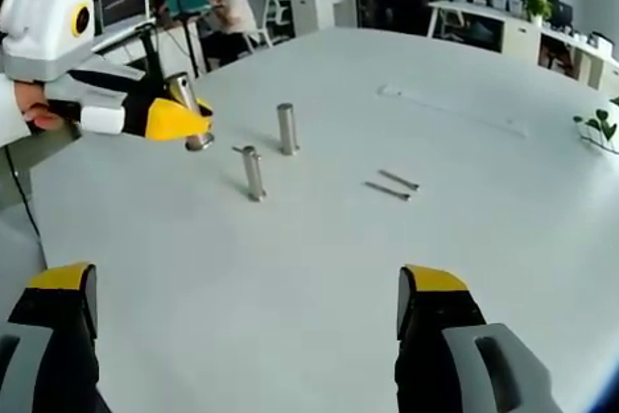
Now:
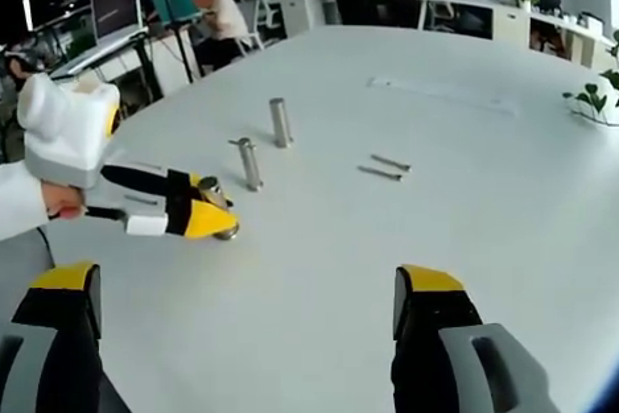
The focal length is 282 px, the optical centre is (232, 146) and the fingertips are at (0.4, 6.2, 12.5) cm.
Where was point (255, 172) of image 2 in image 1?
[258, 181]
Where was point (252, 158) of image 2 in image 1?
[256, 168]
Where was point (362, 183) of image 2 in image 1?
[369, 199]
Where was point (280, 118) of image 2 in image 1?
[287, 124]
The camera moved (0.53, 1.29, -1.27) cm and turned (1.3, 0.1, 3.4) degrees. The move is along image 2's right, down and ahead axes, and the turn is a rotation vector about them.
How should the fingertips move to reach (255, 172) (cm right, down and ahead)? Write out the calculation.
In image 1: (258, 181)
Lens distortion: small
With the camera's turn undone = (258, 181) rotated by (-1.3, -0.1, -3.4) degrees = (260, 186)
Shift in y = 186 - 172 = 14 px
Pixels from centre = 186 - 146 = 40 px
Depth = (focal length * move down - pixels from centre * move ahead) / shift = (282 * 1.29 - 40 * (-1.27)) / 14 = (363.78 - (-50.8)) / 14 = 414.58 / 14 = 29.6 cm
Right of the camera = (x - centre x) * depth / focal length = (255 - 232) * 29.6 / 282 = 2.4 cm
Down from the camera = (y - centre y) * depth / focal length = (172 - 146) * 29.6 / 282 = 2.7 cm
Offset = (right, down, depth) - fingertips = (2.4, 2.7, 29.6) - (0.4, 6.2, 12.5) = (2.0, -3.5, 17.1) cm
If I closed now, would that point be between the fingertips? no
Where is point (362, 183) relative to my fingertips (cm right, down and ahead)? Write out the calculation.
In image 1: (369, 199)
Lens distortion: too large to triangulate
Estimated depth: about 27.7 cm
Right of the camera: about 13.9 cm
Down from the camera: about 3.9 cm
Offset = (right, down, depth) - fingertips = (13.9, 3.9, 27.7) - (0.4, 6.2, 12.5) = (13.5, -2.3, 15.2) cm
If I closed now, would that point be between the fingertips? no
